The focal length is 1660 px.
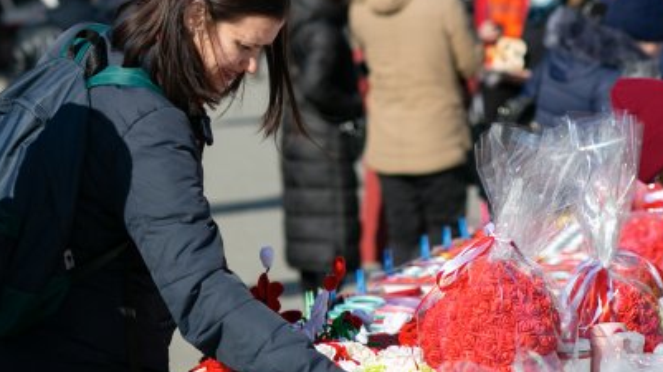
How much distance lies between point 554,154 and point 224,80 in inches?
35.6

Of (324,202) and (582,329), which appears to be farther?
(324,202)

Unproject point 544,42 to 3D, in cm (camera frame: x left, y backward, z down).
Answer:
(-114, -896, -77)

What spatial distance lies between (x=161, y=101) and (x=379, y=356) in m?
0.78

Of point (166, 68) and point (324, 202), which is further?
point (324, 202)

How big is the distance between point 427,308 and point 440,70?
5386 mm

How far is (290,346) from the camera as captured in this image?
3.05m

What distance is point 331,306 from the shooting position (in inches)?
161

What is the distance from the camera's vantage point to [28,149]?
330 cm

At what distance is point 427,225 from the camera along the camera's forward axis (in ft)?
29.2

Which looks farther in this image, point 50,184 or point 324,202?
point 324,202

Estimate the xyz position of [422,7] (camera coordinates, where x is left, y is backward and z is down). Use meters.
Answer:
(-0.48, -8.80, -0.94)

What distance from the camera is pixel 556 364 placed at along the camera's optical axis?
3.29m

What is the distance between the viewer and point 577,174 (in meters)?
3.87

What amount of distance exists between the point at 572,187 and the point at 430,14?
5.02 meters

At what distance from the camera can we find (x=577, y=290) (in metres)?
3.65

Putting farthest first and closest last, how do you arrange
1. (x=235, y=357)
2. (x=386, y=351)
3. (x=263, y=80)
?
(x=263, y=80) > (x=386, y=351) > (x=235, y=357)

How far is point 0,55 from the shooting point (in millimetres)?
27859

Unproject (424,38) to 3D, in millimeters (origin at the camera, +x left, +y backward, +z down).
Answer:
(-487, -8773, -776)

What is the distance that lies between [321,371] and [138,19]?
0.86 metres

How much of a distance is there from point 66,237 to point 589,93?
4.61m

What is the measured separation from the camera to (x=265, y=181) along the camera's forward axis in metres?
15.6

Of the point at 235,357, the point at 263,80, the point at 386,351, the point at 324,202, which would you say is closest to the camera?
the point at 235,357
